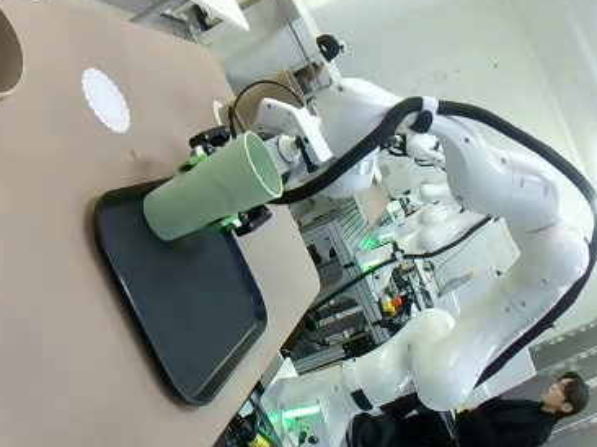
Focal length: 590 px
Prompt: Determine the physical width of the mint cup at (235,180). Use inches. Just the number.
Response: 2.7

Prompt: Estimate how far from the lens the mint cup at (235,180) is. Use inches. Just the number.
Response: 25.5

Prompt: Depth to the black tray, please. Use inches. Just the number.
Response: 29.1

